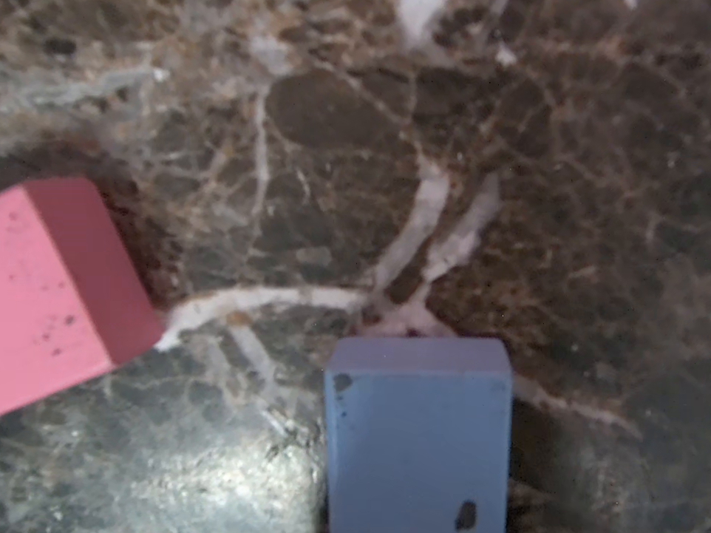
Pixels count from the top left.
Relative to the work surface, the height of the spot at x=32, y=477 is zero centimetres.
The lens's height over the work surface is eight centimetres.
